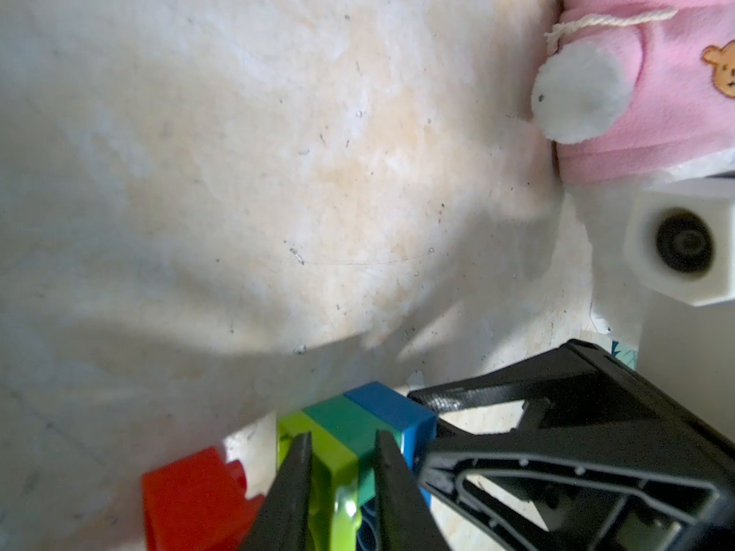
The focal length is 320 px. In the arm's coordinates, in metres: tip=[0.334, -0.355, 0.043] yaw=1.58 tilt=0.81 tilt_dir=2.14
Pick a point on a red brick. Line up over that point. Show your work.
Red brick: at (192, 499)
Going straight down, the gripper lands at: (347, 447)
Gap right in the picture ≈ -0.040 m
Gap up in the picture ≈ -0.002 m
Picture right, in the arm's axes = (cos(yaw), sin(yaw)) = (cos(1.58), sin(1.58)) = (-0.009, 1.000)
Picture up, in the arm's axes = (-sin(yaw), cos(yaw)) = (-1.000, -0.009)
Move = gap right · picture right + gap up · picture up = -0.040 · (-0.009, 1.000) + (-0.002) · (-1.000, -0.009) = (0.002, -0.040) m
New position = tip + move = (0.334, -0.355) + (0.002, -0.040) = (0.336, -0.395) m
Length of the move = √(0.002² + (-0.040)²) = 0.040 m
Lined up to begin with (within 0.02 m)? 0.040 ≥ 0.02, so no
